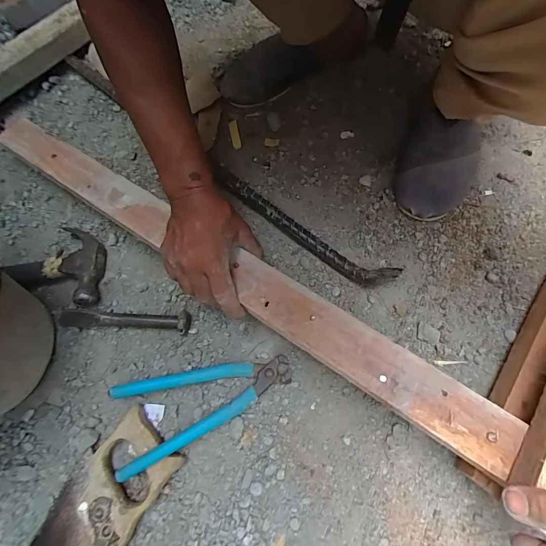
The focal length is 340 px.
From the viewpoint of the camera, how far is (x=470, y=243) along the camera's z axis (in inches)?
18.10

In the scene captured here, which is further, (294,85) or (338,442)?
(294,85)

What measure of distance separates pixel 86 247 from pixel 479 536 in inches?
23.46

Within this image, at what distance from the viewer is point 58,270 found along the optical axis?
0.52 m

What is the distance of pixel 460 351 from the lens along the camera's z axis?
41.5 cm

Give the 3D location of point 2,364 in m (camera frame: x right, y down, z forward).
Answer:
(-0.286, 0.096, 0.390)

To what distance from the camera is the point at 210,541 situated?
402 mm

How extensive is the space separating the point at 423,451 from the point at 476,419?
98 millimetres

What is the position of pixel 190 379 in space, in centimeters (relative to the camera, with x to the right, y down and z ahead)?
(-10.0, 13.2, 44.1)

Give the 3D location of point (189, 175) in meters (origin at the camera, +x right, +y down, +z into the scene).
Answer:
(-0.090, -0.108, 0.378)

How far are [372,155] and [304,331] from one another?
323 mm

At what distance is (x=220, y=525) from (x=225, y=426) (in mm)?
100

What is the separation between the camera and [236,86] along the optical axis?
1.903ft

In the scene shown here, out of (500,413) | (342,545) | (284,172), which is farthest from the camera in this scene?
(284,172)

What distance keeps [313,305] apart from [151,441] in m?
0.26

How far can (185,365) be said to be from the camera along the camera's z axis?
17.95 inches

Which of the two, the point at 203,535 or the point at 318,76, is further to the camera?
the point at 318,76

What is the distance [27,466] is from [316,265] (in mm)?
453

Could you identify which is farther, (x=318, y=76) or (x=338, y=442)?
(x=318, y=76)

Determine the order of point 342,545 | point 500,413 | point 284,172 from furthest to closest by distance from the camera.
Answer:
point 284,172, point 342,545, point 500,413

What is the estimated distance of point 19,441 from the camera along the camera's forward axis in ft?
1.58

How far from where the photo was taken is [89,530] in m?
0.41

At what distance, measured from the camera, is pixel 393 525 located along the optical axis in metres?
0.37
